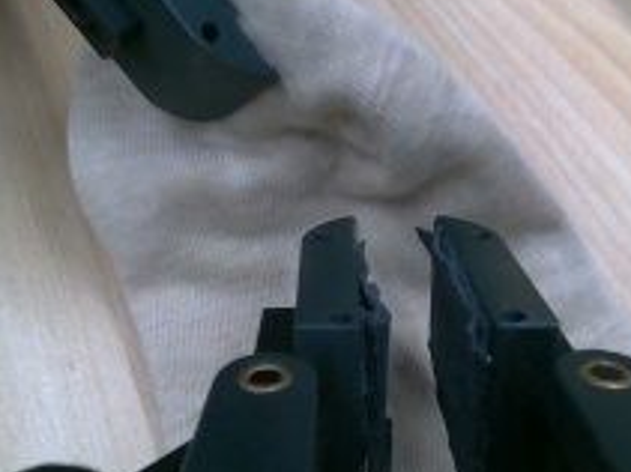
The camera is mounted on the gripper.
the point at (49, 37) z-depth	16.9 centimeters
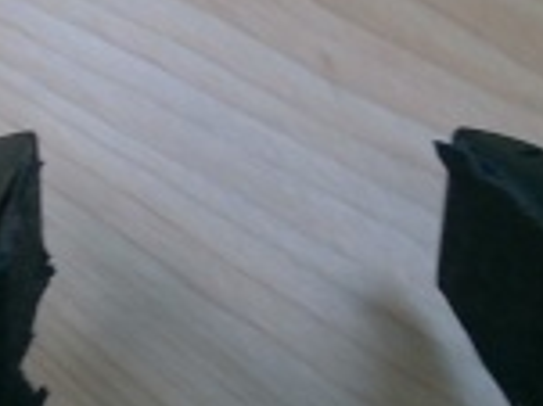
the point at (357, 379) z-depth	11.5 centimeters
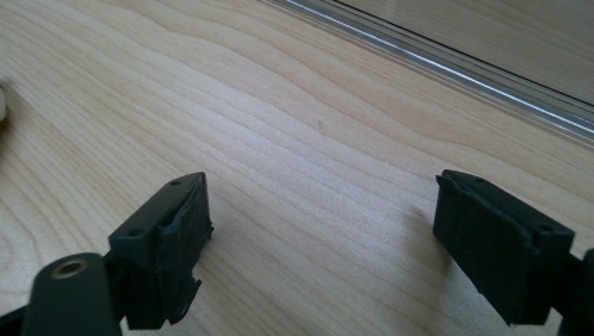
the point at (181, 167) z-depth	11.5 centimeters
